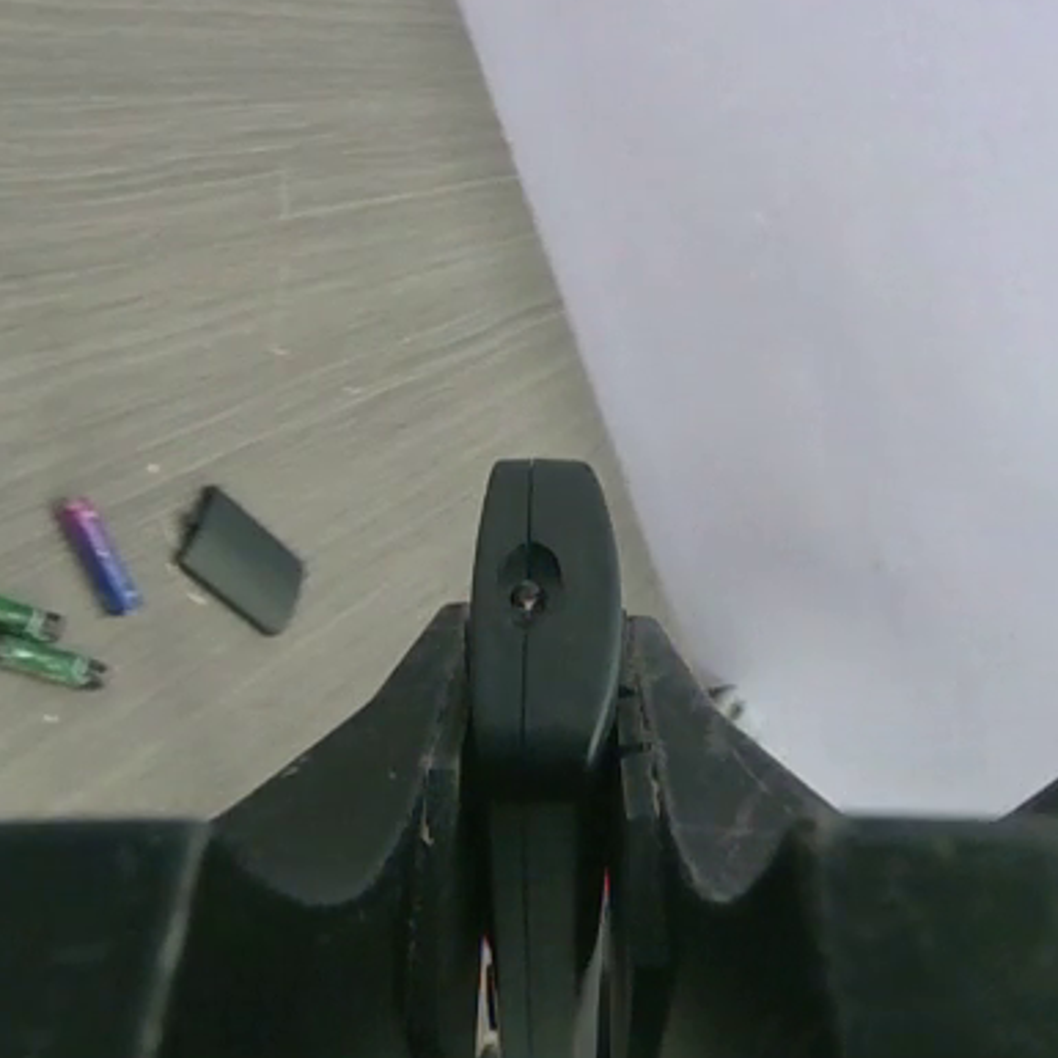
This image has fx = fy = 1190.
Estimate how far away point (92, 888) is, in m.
0.034
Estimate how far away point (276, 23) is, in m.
0.573
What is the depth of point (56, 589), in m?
0.398
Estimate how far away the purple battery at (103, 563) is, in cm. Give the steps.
True size ≈ 4.4 cm
Opposite edges: (69, 497), (128, 612)
Size in pixels = √((128 - 69)² + (612 - 497)²) = 129 px
Depth = focal length × true size / size in pixels = 1190 × 4.4 / 129 = 40.6 cm
